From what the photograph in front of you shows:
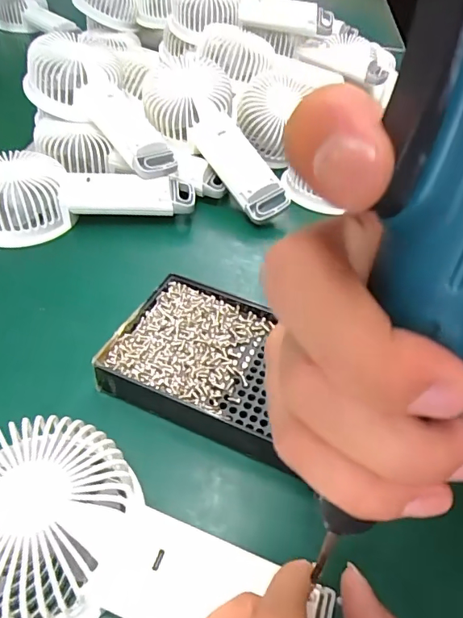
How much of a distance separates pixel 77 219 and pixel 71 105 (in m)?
0.11

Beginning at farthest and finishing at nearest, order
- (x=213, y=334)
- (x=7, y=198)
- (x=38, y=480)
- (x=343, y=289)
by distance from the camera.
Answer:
(x=7, y=198) → (x=213, y=334) → (x=38, y=480) → (x=343, y=289)

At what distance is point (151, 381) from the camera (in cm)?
25.7

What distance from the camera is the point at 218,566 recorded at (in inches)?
7.47

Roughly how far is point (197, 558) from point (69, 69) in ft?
1.27

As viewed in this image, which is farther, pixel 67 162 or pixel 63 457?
pixel 67 162

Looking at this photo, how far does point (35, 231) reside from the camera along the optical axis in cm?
35.6

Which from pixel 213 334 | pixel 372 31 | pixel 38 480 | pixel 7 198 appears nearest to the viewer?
pixel 38 480

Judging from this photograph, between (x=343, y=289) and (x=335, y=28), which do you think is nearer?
(x=343, y=289)

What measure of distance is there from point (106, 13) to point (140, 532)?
0.62 meters

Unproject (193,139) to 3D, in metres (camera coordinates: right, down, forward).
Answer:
(-0.034, -0.150, 0.410)

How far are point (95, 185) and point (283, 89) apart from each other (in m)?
0.21

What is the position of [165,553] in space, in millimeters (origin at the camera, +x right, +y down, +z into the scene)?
(-27, 99, 187)

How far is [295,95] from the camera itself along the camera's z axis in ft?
1.45

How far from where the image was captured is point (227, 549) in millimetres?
198

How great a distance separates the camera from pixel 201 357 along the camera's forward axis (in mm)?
272

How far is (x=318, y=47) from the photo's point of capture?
528mm

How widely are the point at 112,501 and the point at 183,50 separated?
496 millimetres

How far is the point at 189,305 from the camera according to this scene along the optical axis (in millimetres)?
299

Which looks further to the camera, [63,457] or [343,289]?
[63,457]

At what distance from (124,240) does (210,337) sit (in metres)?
0.14

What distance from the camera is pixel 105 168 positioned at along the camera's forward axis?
0.41 metres

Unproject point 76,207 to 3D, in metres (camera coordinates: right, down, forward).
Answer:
(-0.122, -0.080, 0.364)
